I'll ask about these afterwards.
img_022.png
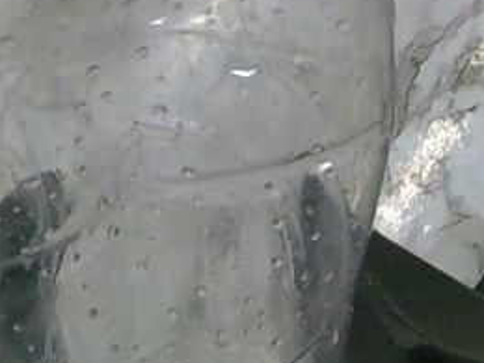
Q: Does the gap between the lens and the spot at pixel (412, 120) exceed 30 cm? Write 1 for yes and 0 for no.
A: 1
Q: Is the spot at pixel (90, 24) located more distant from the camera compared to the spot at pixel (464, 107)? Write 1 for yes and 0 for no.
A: 1
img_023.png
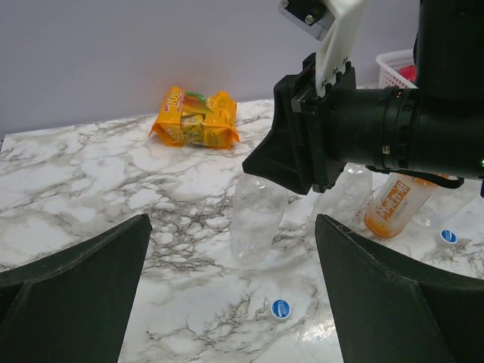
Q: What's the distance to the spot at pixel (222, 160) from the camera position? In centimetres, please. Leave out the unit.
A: 61.6
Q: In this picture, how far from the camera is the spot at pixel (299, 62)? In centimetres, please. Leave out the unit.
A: 73.2
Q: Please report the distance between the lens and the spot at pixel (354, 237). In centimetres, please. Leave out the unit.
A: 10.9
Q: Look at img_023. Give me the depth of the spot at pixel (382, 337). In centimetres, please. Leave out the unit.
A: 7.9
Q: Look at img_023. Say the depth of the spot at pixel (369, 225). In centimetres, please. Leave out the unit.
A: 51.2
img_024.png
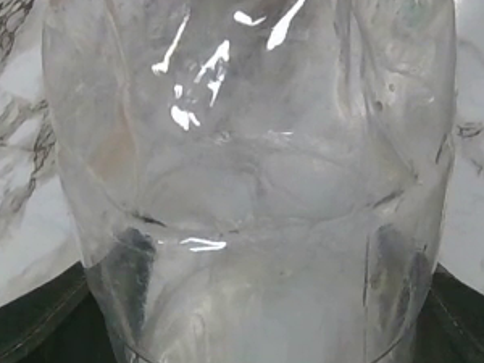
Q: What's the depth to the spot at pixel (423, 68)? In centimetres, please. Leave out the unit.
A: 36.2
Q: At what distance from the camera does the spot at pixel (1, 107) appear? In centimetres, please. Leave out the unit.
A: 37.4
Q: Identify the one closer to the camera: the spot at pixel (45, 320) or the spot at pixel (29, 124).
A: spot at pixel (45, 320)
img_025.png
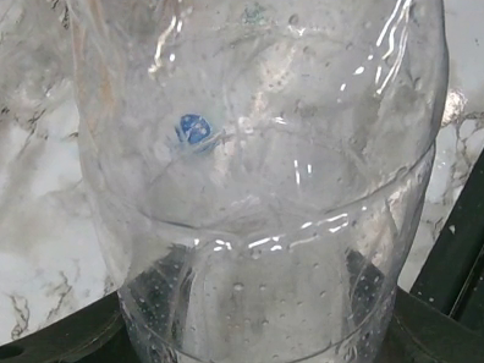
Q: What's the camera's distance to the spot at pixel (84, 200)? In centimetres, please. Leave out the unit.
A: 31.8
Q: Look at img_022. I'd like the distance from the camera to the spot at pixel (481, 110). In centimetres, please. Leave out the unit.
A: 36.4
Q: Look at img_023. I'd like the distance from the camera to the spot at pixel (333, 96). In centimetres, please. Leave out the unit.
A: 21.2
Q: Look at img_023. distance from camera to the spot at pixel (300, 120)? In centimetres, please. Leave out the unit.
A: 21.4
